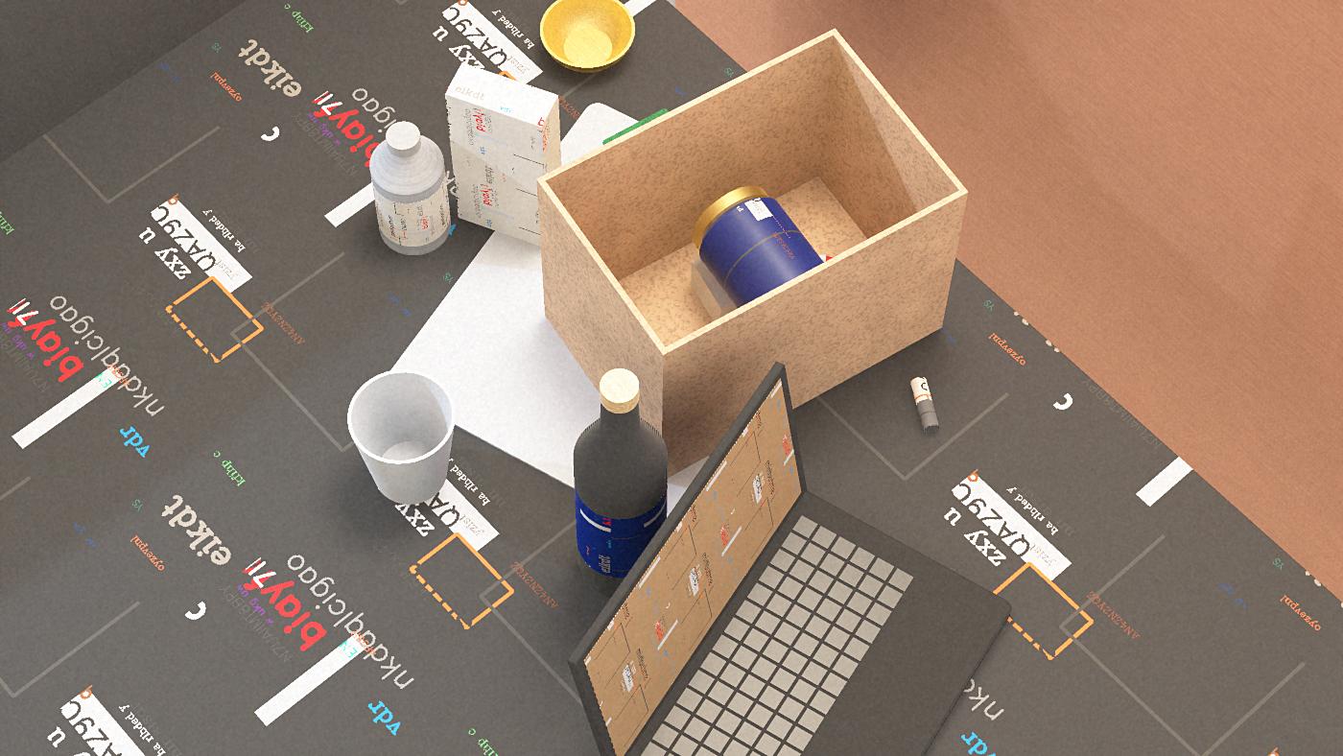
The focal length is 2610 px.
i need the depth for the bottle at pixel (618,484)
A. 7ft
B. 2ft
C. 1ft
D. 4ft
A.
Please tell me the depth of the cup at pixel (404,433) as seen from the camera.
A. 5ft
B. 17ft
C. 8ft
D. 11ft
C.
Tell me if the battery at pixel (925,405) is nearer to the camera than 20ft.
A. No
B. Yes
B.
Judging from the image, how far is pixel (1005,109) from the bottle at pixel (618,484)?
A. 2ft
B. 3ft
B.
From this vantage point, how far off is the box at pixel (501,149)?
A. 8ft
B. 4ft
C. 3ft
A.
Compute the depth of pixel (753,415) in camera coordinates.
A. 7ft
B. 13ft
A.
